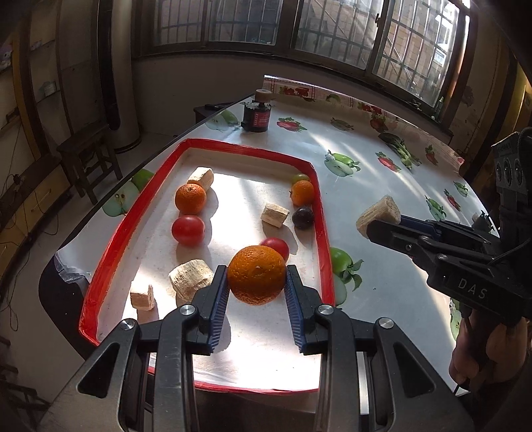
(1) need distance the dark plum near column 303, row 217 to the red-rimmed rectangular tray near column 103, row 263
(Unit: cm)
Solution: about 21.4 centimeters
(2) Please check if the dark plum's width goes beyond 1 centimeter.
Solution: yes
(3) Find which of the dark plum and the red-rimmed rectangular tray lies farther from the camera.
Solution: the dark plum
